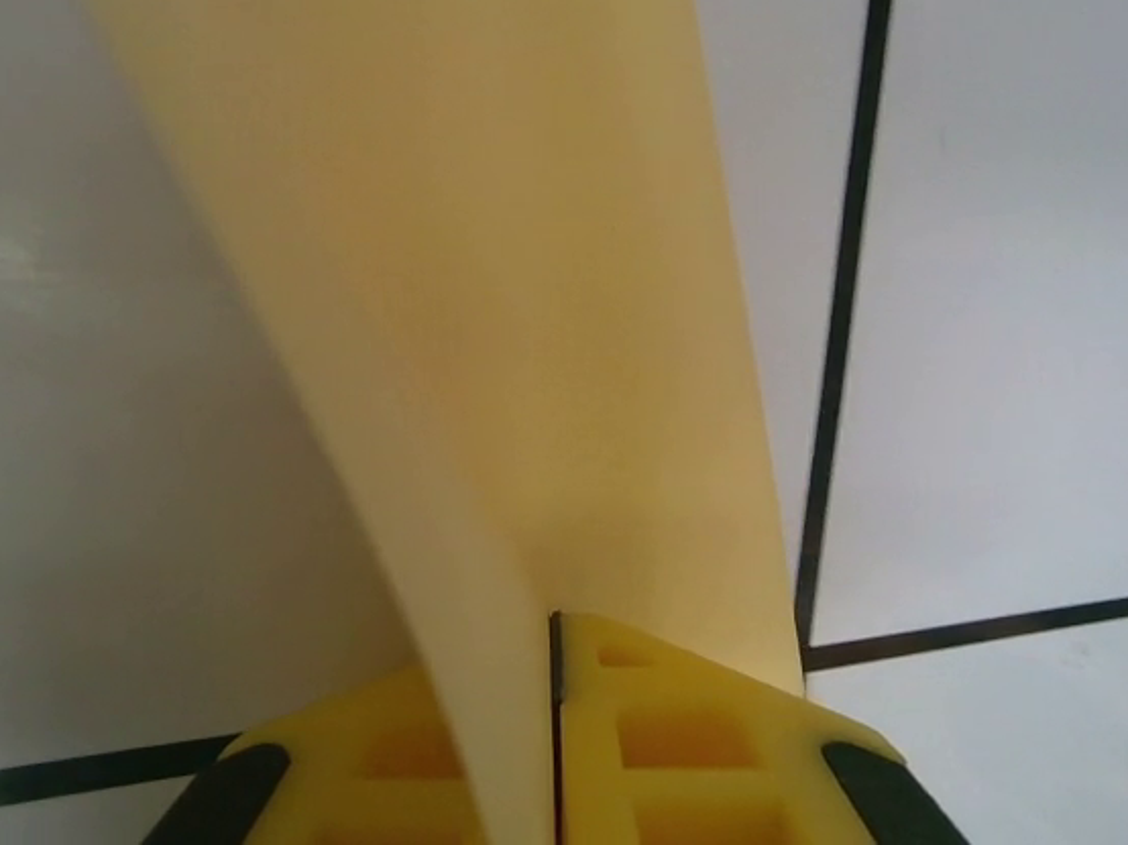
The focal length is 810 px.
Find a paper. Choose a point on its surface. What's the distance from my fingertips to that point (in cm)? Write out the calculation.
Where the fingertips would meet: pixel (550, 661), depth: about 9.3 cm
Paper: pixel (444, 163), depth: about 8.0 cm
Ahead = object depth - fingertip depth = 8.0 - 9.3 = -1.3 cm
Right of the fingertips: about -1.1 cm
Down from the fingertips: about -5.4 cm
Straight-line distance = sqrt(ahead^2 + right^2 + down^2) = sqrt((-1.3)^2 + (-1.1)^2 + (-5.4)^2) = 5.7 cm
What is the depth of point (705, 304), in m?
0.094
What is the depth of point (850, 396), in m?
0.106
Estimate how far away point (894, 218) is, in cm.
10.3
